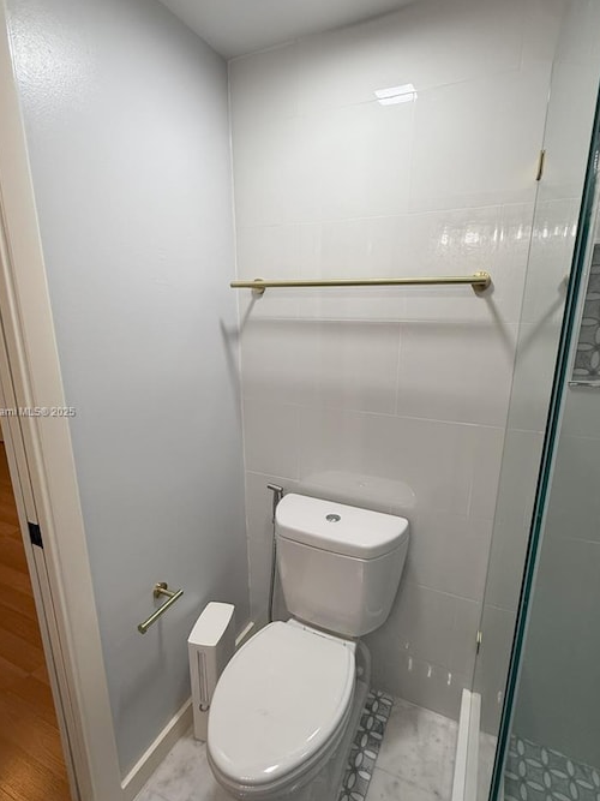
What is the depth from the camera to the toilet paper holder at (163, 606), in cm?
126.0
